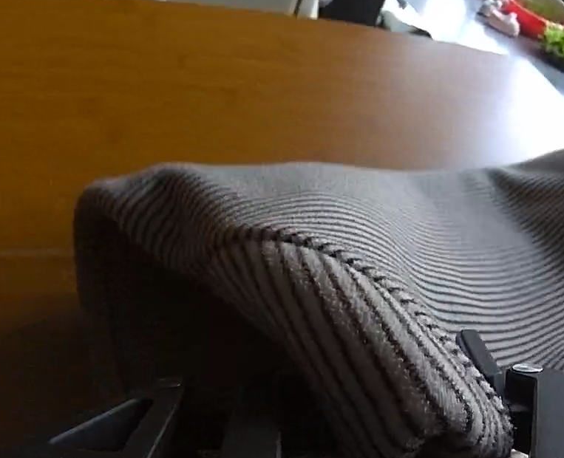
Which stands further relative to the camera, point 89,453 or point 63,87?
point 63,87

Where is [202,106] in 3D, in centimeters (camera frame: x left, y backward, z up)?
(4.9, -32.2, 7.2)

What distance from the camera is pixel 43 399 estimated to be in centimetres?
18.1

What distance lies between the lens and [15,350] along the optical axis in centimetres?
19.0

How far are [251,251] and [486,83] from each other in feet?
1.303

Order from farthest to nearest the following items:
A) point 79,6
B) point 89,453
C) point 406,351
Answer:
point 79,6, point 406,351, point 89,453

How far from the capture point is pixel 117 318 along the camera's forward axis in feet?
0.511

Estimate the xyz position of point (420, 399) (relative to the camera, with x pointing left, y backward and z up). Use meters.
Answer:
(-0.023, -0.091, -0.030)

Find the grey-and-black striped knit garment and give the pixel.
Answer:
[440, 257]

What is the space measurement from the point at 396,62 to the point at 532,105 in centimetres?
12.8

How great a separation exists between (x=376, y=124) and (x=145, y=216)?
0.787 feet

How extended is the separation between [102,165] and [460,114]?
25.8 cm

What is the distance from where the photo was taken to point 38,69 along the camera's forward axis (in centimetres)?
31.3

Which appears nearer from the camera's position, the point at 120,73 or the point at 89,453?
the point at 89,453

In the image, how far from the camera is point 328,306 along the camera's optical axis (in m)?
0.102

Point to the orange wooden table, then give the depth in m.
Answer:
(33, 109), 0.287 m

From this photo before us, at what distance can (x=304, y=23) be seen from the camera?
0.434m

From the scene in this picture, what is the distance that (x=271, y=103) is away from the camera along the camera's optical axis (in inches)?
13.33

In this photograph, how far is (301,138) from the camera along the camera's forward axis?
32.1cm
